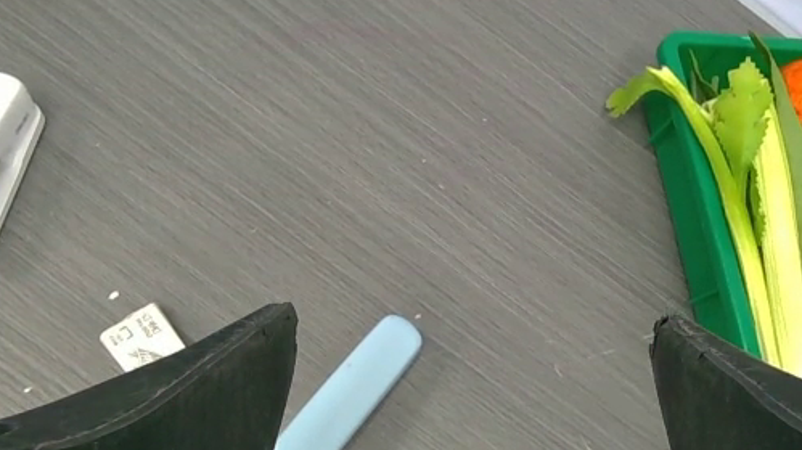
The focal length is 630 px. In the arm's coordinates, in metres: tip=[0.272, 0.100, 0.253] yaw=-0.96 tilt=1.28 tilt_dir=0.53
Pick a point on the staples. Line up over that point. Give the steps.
Staples: at (142, 338)
Going straight down, the gripper lands at: (377, 431)
Gap right in the image ~ -0.129 m
Gap up in the image ~ 0.042 m
Image right, in the arm's axes = (cos(yaw), sin(yaw)) = (cos(-0.96), sin(-0.96)) = (0.574, -0.819)
Image up, in the arm's axes = (-sin(yaw), cos(yaw)) = (0.819, 0.574)
Move = gap right * image right + gap up * image up = -0.129 * (0.574, -0.819) + 0.042 * (0.819, 0.574) = (-0.040, 0.130) m
Goal = tip + move = (0.272, 0.100) + (-0.040, 0.130) = (0.232, 0.230) m
Length of the move = sqrt((-0.040)**2 + 0.130**2) = 0.136 m
Already lined up (within 0.02 m)? 0.136 >= 0.02, so no
